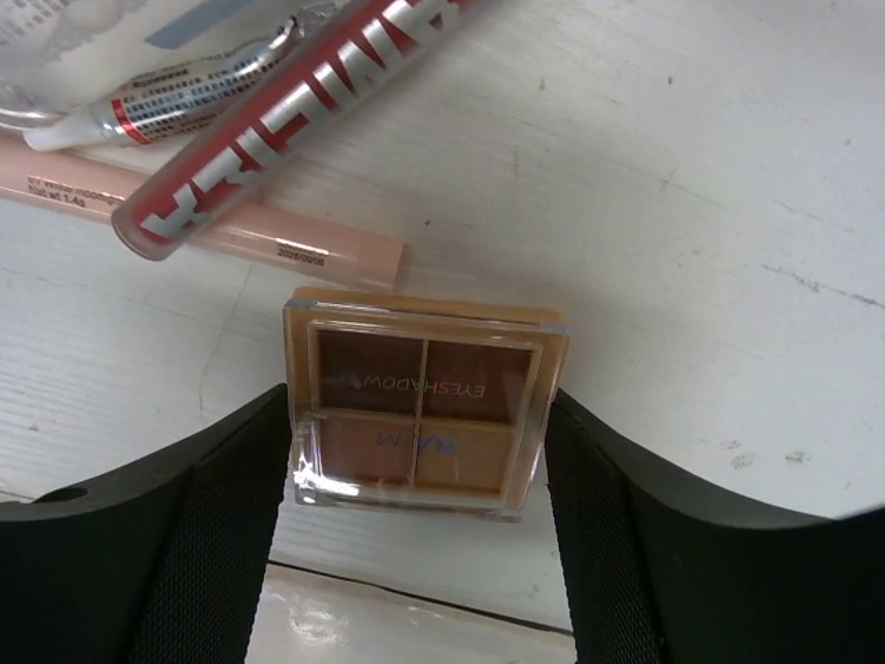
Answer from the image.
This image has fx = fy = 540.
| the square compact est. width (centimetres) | 6.7 |
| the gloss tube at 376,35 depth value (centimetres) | 9.0 |
